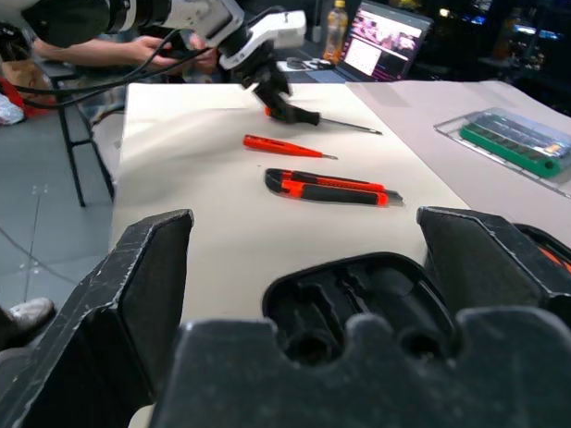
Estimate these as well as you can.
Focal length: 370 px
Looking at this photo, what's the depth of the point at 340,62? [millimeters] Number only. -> 1099
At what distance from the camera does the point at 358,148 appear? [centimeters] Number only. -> 51.6
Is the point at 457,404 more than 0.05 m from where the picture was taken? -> No
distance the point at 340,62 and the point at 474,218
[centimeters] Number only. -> 112.9
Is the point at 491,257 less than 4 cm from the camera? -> No
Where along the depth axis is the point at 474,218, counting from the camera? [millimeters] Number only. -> 75
